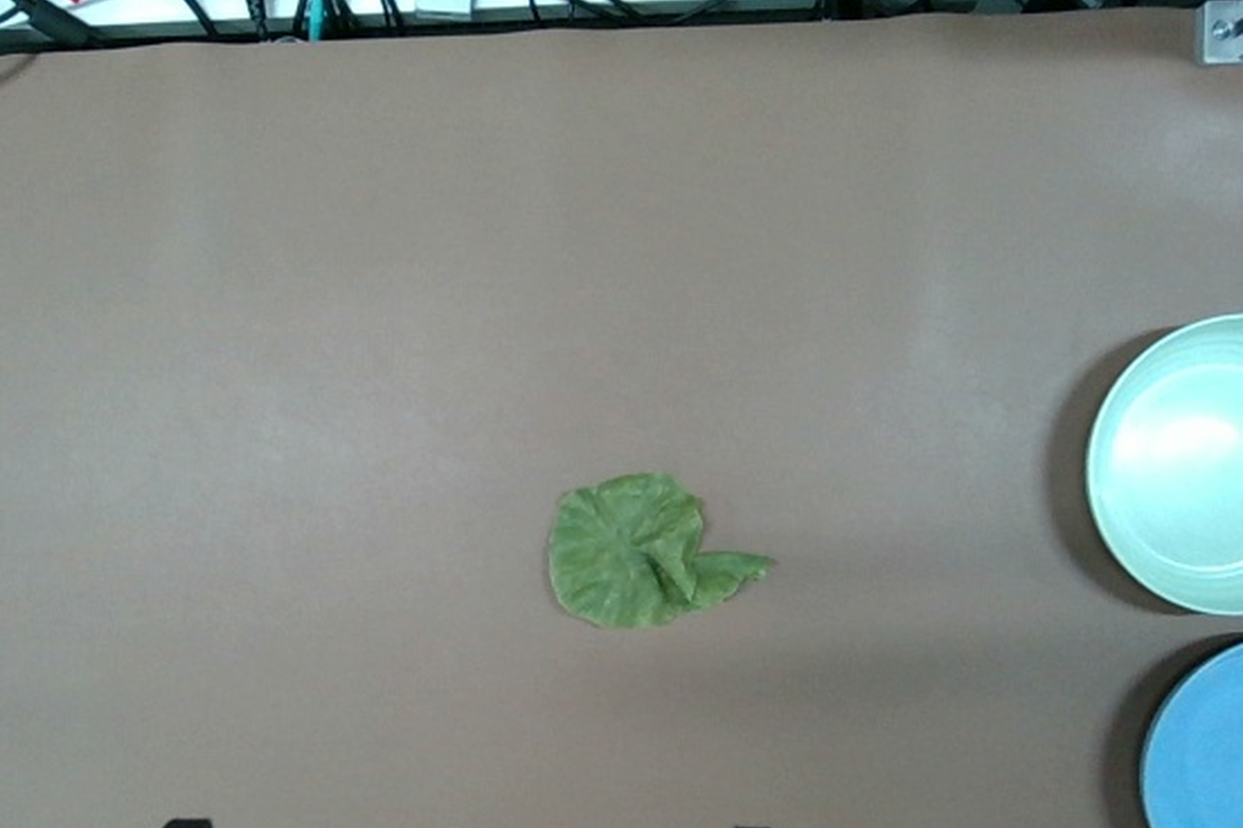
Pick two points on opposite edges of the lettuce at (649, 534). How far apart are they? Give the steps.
True size: about 10.4 cm
Edge pixels: (632, 475), (673, 617)
Size in the image = sqrt((673 - 632)^2 + (617 - 475)^2) = 148 px
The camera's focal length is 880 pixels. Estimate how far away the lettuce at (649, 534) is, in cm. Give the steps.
Distance = focal length * true size / size in the image = 880 * 10.4 / 148 = 61.8 cm
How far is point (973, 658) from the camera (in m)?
0.615
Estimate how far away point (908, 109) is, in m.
0.596
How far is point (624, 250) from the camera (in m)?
0.606
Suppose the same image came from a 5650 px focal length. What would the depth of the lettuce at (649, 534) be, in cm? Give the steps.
Distance = focal length * true size / size in the image = 5650 * 10.4 / 148 = 397.0 cm
